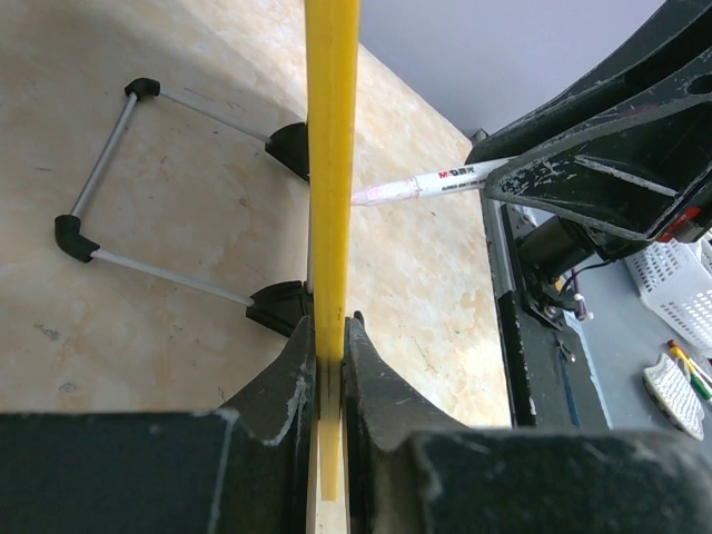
Find the distance between pixel (325, 189) and the camera. (in metres)
=> Along the camera's viewing axis, pixel (325, 189) is 0.075 m out.
How far apart are pixel (108, 58) and pixel (615, 27) in real space, point to point (metres)?
=> In the real scene, pixel (108, 58) and pixel (615, 27) are separated by 0.683 m, point to point.
So how far away from us is pixel (91, 283) in this picture (metres)?
=> From the lens, pixel (91, 283) is about 0.219 m away.
Which is the more distant of pixel (605, 313) and pixel (118, 299)?
=> Of pixel (605, 313) and pixel (118, 299), the one farther from the camera is pixel (605, 313).
Say whether pixel (615, 27) sits closer to the lens than pixel (87, 83) does.
=> no
Q: distance between pixel (605, 313) and pixel (91, 283) (metres)?
=> The estimated distance from pixel (91, 283) to pixel (605, 313) is 0.668 m.
